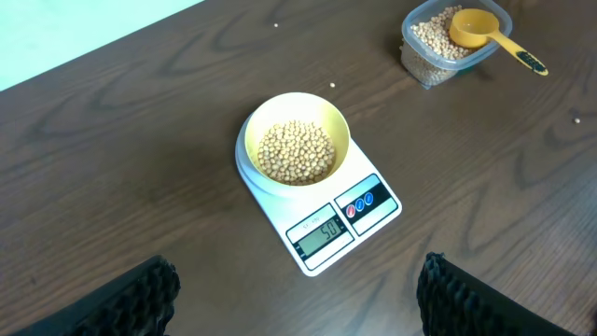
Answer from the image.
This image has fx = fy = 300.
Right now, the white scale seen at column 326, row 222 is 11.2 inches from the gripper tips.
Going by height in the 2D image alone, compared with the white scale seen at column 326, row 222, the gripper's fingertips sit lower.
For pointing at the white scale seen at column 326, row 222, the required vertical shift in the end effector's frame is down.
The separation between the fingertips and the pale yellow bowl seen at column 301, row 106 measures 12.0 inches.
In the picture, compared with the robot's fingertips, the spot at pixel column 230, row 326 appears lower.
